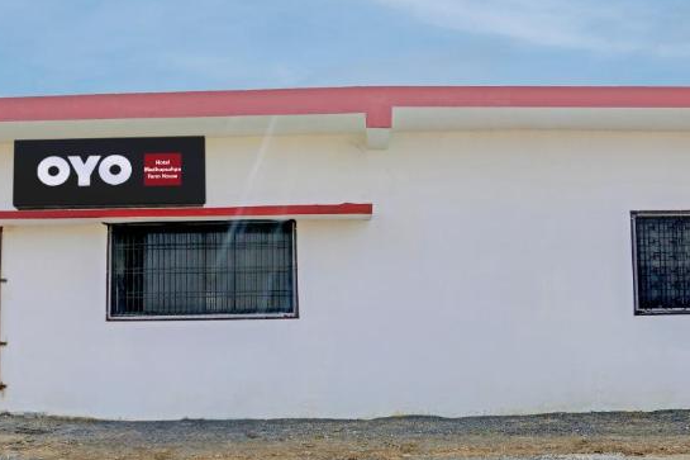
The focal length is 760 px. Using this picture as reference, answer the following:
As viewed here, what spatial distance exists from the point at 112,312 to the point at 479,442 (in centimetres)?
428

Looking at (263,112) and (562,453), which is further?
(263,112)

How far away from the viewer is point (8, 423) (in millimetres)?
7697

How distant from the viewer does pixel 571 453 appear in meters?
5.98

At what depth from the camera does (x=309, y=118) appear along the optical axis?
791 centimetres

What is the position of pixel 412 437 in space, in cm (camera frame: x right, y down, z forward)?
(61, 190, 683)

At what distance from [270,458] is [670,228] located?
5.24m

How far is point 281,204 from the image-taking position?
831 centimetres

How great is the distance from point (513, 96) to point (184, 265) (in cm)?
394

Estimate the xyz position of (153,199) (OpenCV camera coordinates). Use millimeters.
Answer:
(-2065, -317, 8373)

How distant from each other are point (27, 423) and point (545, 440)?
16.9 ft

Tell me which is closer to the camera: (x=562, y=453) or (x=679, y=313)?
(x=562, y=453)

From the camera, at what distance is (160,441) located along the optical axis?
22.5 ft

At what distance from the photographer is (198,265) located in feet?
27.8

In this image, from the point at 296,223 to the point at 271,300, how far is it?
889 mm

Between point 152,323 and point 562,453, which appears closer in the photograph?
point 562,453

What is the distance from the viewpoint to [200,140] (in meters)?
8.48

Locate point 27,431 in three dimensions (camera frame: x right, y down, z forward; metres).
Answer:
(-3.08, 1.96, 7.37)

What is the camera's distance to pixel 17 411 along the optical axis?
27.1ft

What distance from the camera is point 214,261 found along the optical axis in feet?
27.8

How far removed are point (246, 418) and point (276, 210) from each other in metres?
2.25
